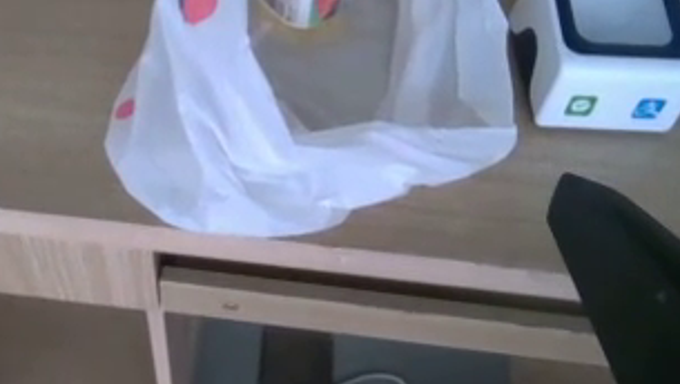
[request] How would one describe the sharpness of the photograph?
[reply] The photograph is somewhat soft and blurry, with little fine detail.
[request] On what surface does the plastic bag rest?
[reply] The plastic bag rests on a wooden desktop.
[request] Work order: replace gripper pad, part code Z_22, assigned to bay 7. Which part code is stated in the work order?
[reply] The work order states part code Z_22.
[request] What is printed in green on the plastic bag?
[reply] The visible markings are red or pink, not green.
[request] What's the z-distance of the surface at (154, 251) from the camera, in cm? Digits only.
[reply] 51.5
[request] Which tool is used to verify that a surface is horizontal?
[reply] A spirit level.
